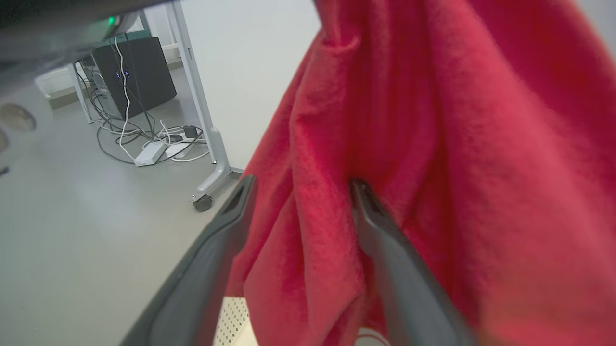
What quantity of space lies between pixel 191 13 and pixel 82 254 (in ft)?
2.623

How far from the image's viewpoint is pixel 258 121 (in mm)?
745

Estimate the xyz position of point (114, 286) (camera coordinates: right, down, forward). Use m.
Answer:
(-0.520, 0.313, 0.616)

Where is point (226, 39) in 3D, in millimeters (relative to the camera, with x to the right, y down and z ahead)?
(-215, -359, 631)

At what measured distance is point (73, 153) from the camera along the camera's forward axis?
126.3 centimetres

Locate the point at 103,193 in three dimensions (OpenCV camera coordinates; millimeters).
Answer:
(-841, 94, 951)

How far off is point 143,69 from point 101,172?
930 mm

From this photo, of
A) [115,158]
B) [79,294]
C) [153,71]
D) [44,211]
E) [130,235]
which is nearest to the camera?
[79,294]

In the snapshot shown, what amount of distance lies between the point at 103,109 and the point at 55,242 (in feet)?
3.928

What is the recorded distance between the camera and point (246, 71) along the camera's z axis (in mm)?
663

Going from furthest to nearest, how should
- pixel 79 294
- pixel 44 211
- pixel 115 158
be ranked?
pixel 115 158, pixel 44 211, pixel 79 294

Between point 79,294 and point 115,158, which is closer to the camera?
point 79,294

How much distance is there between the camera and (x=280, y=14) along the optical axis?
0.543 meters

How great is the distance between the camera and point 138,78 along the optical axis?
5.252 feet

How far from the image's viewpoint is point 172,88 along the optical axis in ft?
6.421

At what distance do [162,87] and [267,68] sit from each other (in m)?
1.635

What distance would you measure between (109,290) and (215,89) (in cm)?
64.7

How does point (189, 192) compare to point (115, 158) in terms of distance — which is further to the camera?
point (115, 158)

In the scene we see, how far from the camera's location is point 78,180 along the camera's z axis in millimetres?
1034

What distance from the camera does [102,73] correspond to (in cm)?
136.0

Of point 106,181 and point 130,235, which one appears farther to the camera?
point 106,181

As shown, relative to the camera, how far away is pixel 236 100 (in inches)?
28.92

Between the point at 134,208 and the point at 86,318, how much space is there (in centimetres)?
40.6
